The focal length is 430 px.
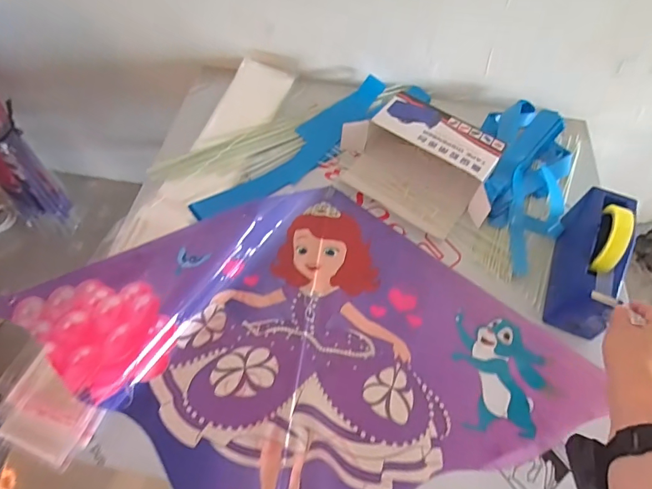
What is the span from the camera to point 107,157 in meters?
1.192

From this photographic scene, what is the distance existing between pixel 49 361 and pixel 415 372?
479 millimetres

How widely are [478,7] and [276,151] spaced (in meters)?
0.435

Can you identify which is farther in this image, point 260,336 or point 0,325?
point 0,325

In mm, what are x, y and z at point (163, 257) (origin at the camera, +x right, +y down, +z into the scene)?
(-234, 18, 615)

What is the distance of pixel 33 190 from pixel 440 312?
988 millimetres

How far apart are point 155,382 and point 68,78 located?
32.73 inches

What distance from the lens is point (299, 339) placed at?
0.596 metres

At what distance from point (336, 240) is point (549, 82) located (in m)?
0.532

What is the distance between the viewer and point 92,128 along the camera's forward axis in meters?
1.121

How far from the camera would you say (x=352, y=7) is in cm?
80.3

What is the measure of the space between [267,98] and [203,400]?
0.554 metres

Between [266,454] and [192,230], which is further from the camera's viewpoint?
[192,230]

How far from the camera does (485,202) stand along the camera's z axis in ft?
2.174

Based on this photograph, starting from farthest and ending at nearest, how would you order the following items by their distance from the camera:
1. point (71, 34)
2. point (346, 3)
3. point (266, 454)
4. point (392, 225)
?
point (71, 34), point (346, 3), point (392, 225), point (266, 454)

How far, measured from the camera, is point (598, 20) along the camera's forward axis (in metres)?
0.734

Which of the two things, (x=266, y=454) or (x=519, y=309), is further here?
(x=519, y=309)

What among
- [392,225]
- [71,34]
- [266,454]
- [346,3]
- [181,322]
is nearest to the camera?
[266,454]

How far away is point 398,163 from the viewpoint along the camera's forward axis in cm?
76.1

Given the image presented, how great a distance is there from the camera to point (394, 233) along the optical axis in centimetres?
69.5

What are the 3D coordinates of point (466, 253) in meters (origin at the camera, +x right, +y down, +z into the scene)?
(0.220, 0.014, 0.678)

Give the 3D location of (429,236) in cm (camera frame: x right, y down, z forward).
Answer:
(16.7, -1.3, 69.3)

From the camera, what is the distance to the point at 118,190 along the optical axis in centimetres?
116.5
